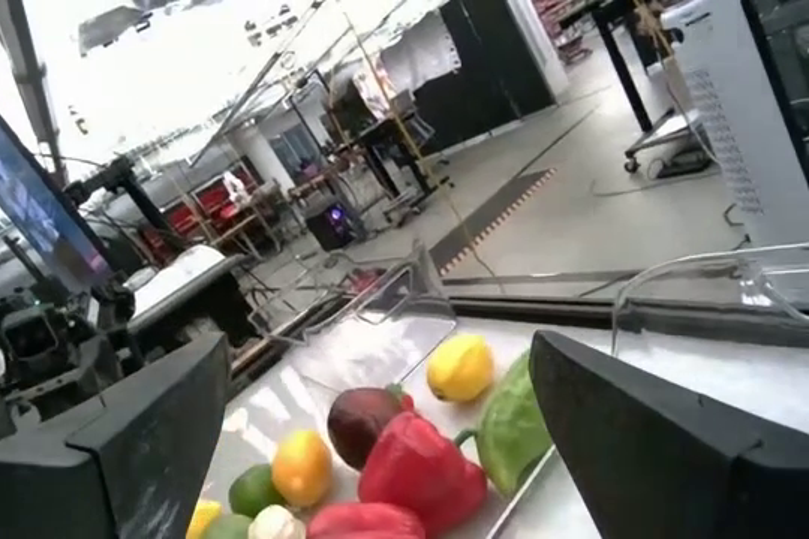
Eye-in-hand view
From the image, the width of the lemon located at column 460, row 361 is estimated at 56 millimetres.
The lemon located at column 460, row 361 has a depth from the camera of 411 millimetres.
